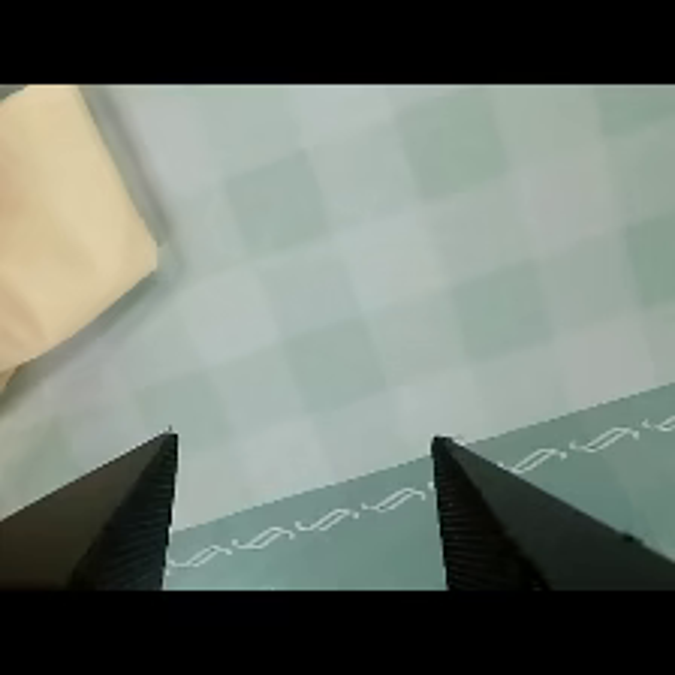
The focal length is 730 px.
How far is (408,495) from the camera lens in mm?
354

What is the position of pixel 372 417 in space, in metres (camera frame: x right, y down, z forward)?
(0.027, 0.032, 0.341)

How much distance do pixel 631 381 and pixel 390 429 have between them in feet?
0.37

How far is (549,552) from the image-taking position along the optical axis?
7.9 centimetres

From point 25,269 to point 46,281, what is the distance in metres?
0.01

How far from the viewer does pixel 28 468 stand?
0.36m

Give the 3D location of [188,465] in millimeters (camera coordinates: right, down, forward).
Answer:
(-61, 57, 352)

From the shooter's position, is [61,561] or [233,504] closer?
[61,561]

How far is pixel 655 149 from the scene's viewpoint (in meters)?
0.30

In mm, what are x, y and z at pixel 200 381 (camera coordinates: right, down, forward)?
(-53, 15, 338)

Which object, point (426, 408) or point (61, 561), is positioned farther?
point (426, 408)

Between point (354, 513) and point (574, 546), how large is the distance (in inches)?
11.17

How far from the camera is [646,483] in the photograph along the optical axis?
34.6 cm

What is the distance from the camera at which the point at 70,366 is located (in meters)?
0.34

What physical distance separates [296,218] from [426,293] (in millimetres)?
66

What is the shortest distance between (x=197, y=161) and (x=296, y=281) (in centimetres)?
6.7

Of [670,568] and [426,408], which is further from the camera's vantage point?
[426,408]

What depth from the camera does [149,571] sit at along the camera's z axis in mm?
105

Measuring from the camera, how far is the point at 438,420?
0.34 m

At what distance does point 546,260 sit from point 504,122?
6.2 centimetres

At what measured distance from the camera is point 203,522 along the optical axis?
363mm
